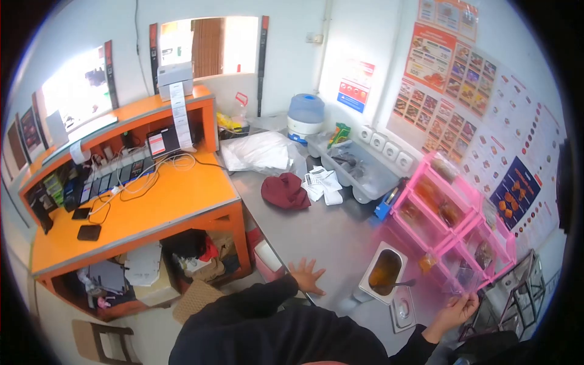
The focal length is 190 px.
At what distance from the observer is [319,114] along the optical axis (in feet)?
3.633

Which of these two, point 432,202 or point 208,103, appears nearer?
point 432,202

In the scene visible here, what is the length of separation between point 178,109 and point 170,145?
0.805ft

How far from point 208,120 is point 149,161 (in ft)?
1.427

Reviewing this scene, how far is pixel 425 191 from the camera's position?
27.00 inches

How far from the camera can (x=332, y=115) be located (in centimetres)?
113.3

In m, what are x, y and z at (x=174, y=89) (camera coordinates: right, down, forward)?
(-0.504, -0.437, 0.653)

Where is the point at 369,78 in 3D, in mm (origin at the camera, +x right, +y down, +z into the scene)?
(437, -558, 788)

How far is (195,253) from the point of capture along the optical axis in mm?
1164

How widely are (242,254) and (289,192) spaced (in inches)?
22.82

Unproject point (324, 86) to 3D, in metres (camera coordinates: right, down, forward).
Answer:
(0.252, -0.656, 1.099)

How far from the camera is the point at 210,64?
6.673 feet

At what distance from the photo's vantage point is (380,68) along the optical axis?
0.706 meters

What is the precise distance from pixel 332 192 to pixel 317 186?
0.243 feet

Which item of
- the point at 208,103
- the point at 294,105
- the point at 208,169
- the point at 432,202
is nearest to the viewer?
the point at 432,202

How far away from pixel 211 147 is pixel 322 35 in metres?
0.983

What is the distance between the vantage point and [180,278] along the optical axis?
1.057 metres

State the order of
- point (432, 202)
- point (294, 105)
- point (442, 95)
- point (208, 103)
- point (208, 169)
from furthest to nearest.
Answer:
1. point (294, 105)
2. point (208, 169)
3. point (208, 103)
4. point (432, 202)
5. point (442, 95)

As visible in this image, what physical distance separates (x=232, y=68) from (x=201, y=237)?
85.53 inches

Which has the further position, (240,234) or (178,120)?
(240,234)

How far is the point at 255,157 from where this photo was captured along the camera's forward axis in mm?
813

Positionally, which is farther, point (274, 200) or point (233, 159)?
point (233, 159)

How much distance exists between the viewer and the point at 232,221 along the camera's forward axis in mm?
801
